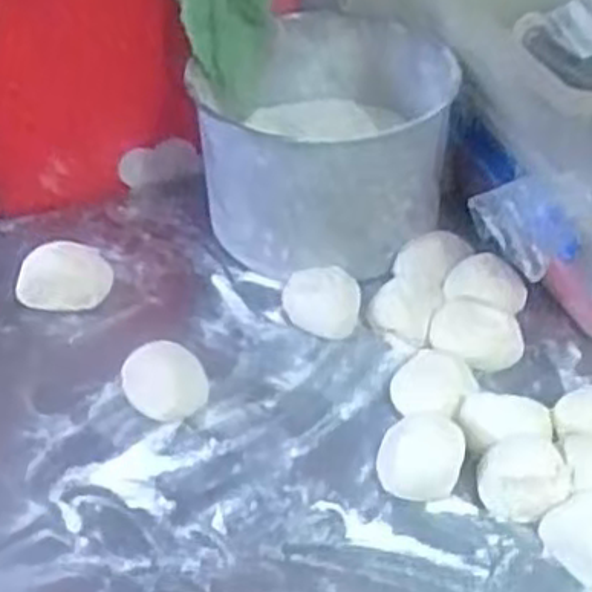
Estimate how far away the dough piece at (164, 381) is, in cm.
70.9
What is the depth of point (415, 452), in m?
0.655
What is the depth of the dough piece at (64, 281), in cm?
79.8
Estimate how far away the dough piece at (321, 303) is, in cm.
77.9
